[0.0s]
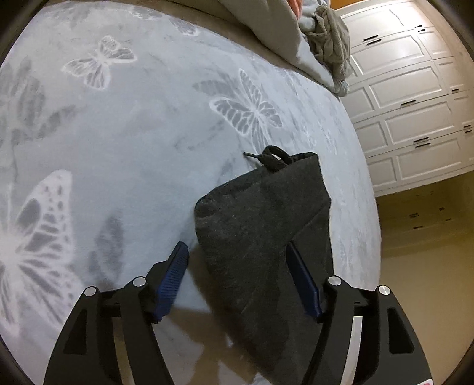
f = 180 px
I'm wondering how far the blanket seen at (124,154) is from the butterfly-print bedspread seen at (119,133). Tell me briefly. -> Roughly 0.015 metres in a straight line.
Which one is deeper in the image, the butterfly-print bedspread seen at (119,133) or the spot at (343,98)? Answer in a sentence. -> It's the spot at (343,98).
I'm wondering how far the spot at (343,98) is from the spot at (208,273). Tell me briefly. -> Close to 2.337 metres.
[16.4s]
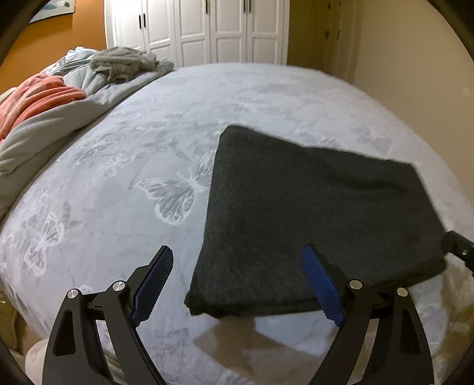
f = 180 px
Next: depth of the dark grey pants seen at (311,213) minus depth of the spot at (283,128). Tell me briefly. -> Something like -0.179 metres.
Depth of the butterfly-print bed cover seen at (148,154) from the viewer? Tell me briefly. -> 0.283 metres.
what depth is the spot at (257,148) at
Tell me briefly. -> Close to 0.207 metres.
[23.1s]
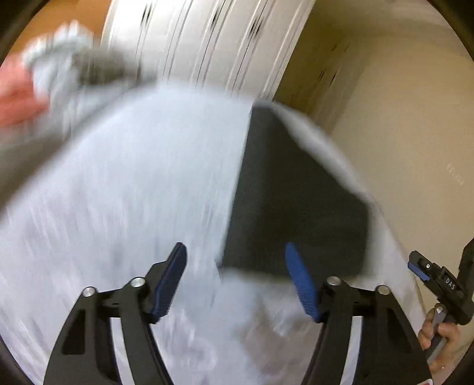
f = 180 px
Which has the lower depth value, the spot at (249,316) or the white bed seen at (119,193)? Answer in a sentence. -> The spot at (249,316) is the nearer one.
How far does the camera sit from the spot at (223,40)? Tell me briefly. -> About 1.404 metres from the camera.
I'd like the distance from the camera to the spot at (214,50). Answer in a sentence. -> The depth is 1.488 metres.
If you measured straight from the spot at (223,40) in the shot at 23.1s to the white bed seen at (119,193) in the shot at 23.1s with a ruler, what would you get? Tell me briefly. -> 1.963 metres or so.
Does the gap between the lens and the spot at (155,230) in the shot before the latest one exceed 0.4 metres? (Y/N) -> N
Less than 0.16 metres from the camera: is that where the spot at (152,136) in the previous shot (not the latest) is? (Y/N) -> N
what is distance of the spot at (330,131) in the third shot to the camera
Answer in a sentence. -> That's 2.434 metres.
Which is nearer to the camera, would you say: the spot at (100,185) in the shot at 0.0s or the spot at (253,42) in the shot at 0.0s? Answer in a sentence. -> The nearer one is the spot at (100,185) in the shot at 0.0s.
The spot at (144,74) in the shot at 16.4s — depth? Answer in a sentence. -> I'd say 0.899 metres.
